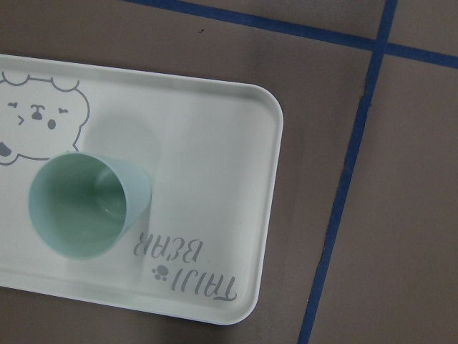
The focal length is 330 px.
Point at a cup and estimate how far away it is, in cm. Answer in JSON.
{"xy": [86, 197], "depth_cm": 30.2}
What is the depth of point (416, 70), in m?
0.290
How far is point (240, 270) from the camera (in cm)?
31.2
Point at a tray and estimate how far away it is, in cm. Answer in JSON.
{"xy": [204, 136], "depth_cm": 30.6}
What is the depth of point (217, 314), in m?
0.314
